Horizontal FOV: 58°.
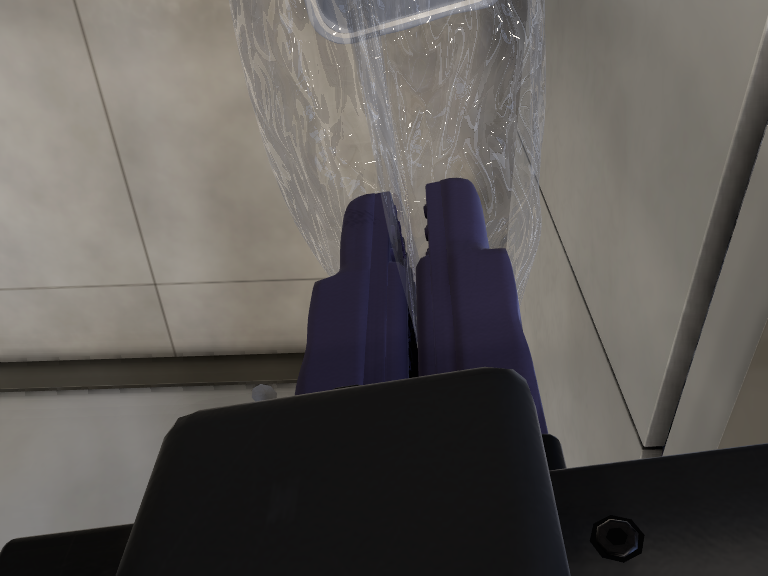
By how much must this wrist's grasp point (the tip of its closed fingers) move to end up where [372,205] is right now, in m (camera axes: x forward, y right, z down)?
(-0.013, -0.011, -0.006)

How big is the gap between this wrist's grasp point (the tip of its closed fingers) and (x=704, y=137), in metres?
0.339

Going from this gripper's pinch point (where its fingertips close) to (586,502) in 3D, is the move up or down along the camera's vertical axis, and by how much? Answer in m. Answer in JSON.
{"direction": "down", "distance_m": 0.032}

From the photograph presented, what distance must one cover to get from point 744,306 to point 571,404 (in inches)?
15.76

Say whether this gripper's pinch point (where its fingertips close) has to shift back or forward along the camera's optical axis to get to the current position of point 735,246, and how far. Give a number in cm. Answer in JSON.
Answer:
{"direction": "forward", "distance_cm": 23.5}

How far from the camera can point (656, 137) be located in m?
0.502

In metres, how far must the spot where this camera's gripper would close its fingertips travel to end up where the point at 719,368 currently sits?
0.329

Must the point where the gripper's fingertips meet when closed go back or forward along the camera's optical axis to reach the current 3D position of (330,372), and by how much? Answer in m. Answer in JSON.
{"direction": "back", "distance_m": 0.051}

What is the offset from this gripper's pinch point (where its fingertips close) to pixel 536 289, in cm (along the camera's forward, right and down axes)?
(77.4, 19.6, 1.3)

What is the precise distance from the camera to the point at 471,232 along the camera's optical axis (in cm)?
13.0

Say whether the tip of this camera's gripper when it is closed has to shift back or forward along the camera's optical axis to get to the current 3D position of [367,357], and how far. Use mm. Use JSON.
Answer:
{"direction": "back", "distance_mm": 49}

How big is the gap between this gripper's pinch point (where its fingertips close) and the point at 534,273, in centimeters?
80.7

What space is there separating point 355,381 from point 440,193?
5.5 centimetres

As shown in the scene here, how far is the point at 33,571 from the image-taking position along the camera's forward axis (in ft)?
0.254

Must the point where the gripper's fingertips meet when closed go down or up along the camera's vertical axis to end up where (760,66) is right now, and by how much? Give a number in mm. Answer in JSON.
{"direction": "up", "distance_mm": 106}

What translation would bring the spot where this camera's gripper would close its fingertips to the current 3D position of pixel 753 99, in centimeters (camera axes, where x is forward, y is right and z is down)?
(22.0, 19.3, -9.1)

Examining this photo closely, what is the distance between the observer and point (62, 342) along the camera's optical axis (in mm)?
1418

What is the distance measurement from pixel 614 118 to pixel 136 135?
2.724 feet

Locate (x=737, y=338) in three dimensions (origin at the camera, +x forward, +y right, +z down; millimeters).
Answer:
(394, 201, 29)

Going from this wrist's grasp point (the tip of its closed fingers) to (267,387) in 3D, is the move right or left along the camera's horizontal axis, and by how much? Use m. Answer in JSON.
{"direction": "left", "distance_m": 0.019}
